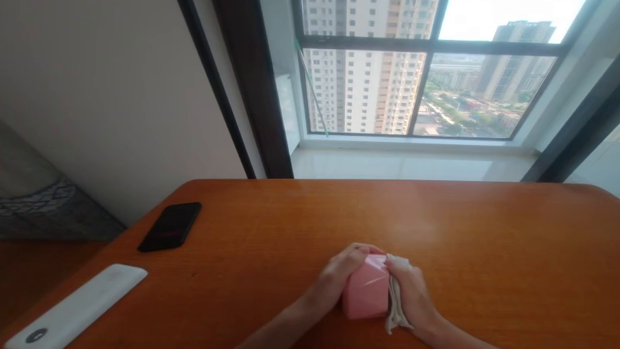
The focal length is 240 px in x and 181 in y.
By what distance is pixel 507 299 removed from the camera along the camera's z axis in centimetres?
32.9

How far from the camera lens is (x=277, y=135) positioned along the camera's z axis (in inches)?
29.89

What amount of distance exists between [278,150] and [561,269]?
2.556 ft

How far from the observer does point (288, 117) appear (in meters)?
2.077

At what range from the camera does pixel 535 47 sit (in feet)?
5.005

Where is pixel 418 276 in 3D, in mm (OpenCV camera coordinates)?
(150, 186, 305)

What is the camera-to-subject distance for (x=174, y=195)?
74.1 centimetres

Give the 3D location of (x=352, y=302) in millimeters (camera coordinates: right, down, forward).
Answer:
(56, 217, 297)

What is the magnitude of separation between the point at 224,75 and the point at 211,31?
10.0cm

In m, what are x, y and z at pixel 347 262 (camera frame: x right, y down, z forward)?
(0.052, 0.159, 0.318)

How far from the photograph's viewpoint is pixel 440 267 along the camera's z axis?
39.6 cm

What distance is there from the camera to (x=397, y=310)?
280 mm

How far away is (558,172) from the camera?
0.686 m

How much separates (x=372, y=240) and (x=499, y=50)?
2339 millimetres

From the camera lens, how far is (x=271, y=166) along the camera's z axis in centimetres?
83.8

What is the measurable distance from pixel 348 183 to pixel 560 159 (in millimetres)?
730
